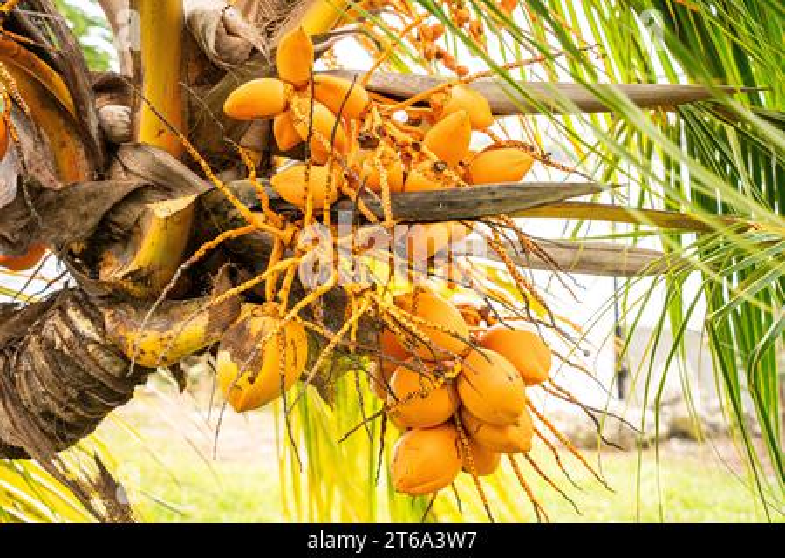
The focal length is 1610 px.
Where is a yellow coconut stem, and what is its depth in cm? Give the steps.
Position in the image: (152, 250)
Edge pixels: (121, 290), (194, 196)
Size in pixels = sqrt((194 - 121)^2 + (290 - 196)^2) = 119 px
Actual size: about 25.8 cm
Depth = focal length * actual size / size in pixels = 1610 * 25.8 / 119 = 349.1 cm
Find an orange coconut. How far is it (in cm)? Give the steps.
Position in the image: (491, 387)
Edge pixels: (470, 353), (513, 421)
Size in pixels = sqrt((513 - 470)^2 + (421 - 353)^2) = 80 px
Actual size: about 16.6 cm
Depth = focal length * actual size / size in pixels = 1610 * 16.6 / 80 = 334.1 cm
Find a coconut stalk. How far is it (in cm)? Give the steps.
Position in the image: (541, 91)
Edge pixels: (332, 74), (740, 91)
Size in pixels = sqrt((740 - 332)^2 + (91 - 74)^2) = 408 px
Actual size: about 86.2 cm
Depth = focal length * actual size / size in pixels = 1610 * 86.2 / 408 = 340.2 cm
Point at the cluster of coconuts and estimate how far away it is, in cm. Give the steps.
Position in the image: (370, 133)
Edge pixels: (227, 102), (527, 168)
Size in pixels = sqrt((527 - 227)^2 + (168 - 102)^2) = 307 px
Actual size: about 62.8 cm
Depth = focal length * actual size / size in pixels = 1610 * 62.8 / 307 = 329.3 cm
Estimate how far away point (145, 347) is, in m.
3.478
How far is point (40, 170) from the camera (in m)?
3.541
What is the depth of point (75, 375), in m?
3.681
